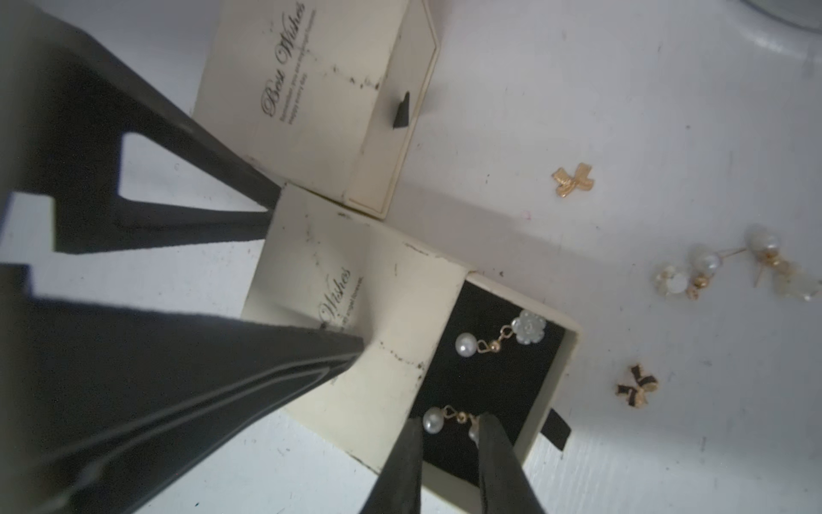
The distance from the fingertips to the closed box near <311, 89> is 12.4cm.
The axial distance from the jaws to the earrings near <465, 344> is 3.9cm.
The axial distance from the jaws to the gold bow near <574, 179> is 6.5cm.
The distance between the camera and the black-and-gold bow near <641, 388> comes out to 11.9cm.
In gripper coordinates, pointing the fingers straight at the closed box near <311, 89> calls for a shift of 4.8cm left and 9.4cm up.
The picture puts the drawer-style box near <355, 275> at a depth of 10.5cm.
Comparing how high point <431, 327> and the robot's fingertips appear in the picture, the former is higher.
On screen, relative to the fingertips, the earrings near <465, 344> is higher.
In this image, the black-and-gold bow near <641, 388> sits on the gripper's right.
